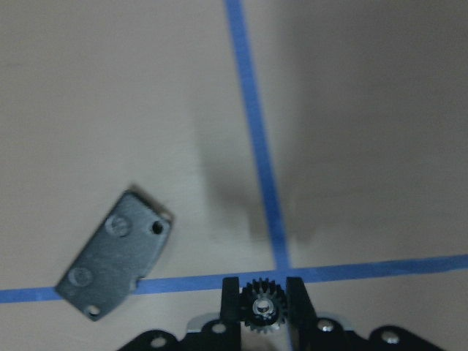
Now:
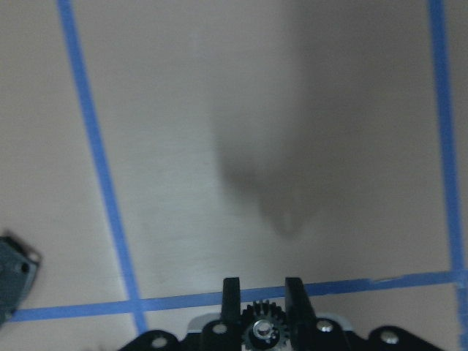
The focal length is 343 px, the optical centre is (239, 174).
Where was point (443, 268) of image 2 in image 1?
out of view
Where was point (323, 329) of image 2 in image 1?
on the gripper
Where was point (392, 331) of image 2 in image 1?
on the gripper
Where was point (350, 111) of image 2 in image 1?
out of view
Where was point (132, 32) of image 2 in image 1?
out of view
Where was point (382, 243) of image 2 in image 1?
out of view
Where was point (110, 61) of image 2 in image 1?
out of view
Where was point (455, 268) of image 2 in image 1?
out of view
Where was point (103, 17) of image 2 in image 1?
out of view
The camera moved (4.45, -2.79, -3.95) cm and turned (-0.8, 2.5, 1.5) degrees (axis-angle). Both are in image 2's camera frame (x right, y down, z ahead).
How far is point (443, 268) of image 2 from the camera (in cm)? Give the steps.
Match in image 1: out of view, so can't triangulate
Estimated depth ~ 24.9 cm
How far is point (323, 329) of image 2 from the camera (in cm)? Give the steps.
Match in image 1: it moves with the camera, so can't triangulate
Estimated depth ~ 11.2 cm
